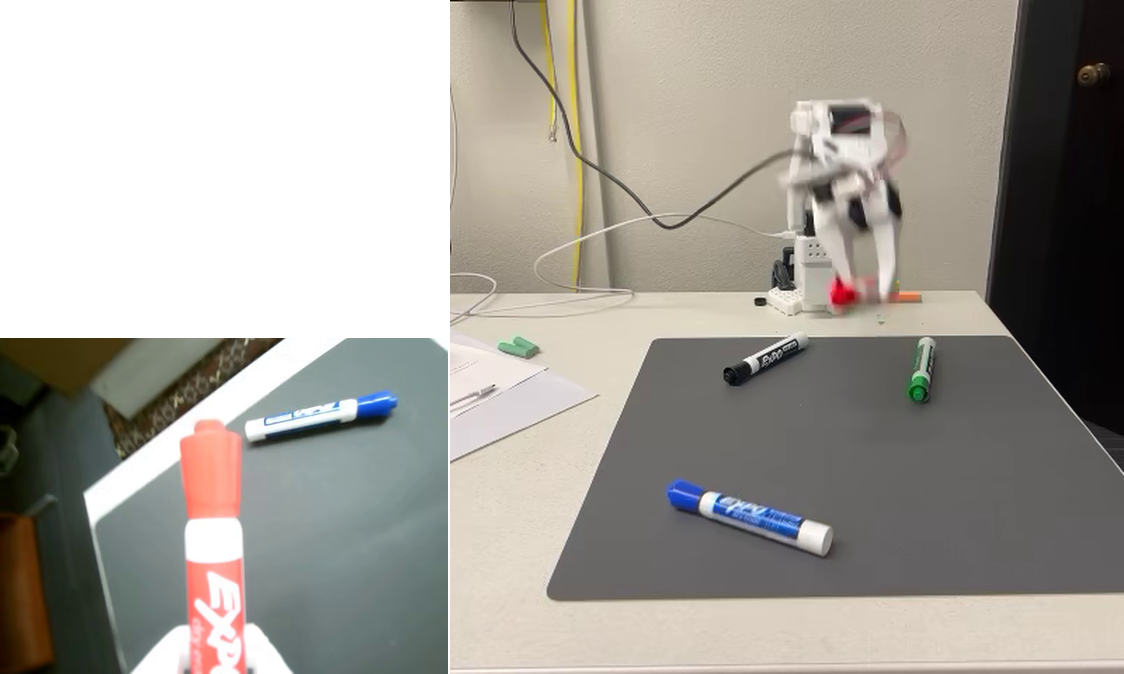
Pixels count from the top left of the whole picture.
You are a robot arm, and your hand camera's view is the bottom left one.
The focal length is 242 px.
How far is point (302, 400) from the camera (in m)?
0.23
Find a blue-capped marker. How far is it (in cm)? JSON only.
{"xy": [319, 409], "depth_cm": 21.0}
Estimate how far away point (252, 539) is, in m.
0.23
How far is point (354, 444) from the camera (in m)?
0.20
